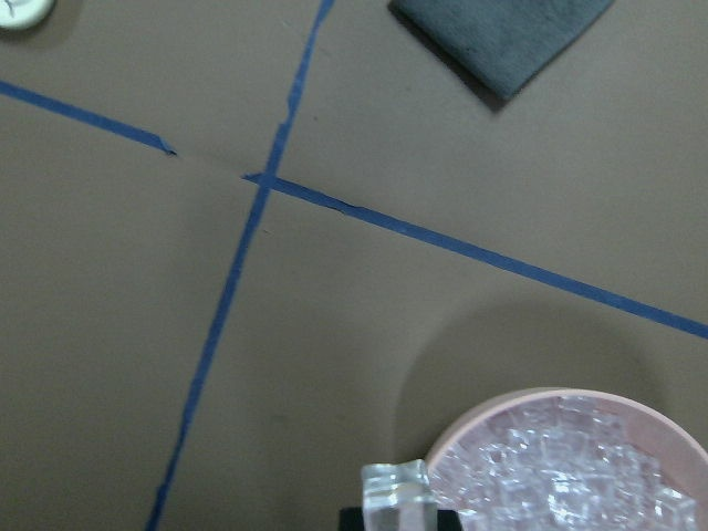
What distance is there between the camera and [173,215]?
40.2 cm

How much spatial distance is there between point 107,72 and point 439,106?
262mm

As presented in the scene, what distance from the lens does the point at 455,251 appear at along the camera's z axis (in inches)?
15.55

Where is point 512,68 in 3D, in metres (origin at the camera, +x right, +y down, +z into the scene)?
(0.115, -0.143, 0.373)

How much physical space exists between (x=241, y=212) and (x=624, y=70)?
314 millimetres

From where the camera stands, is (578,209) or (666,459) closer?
(666,459)

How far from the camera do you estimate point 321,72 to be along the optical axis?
0.397 m

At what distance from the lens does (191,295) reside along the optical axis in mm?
402

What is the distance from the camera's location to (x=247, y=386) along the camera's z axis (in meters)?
0.402

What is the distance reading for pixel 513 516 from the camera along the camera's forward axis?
337 millimetres

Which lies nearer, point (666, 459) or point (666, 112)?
point (666, 459)

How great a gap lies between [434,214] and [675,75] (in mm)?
211

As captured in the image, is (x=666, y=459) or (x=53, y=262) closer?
(x=666, y=459)

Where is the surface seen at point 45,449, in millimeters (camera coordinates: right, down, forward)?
(-248, 149, 408)

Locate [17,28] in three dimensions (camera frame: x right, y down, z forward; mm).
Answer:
(-268, -187, 403)

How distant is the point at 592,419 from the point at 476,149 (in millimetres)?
209

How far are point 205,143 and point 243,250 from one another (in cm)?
8.9

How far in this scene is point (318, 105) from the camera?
1.303ft

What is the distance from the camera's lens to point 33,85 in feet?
1.327

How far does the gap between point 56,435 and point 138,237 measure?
17.2 cm

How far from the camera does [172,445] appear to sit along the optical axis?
1.327 ft
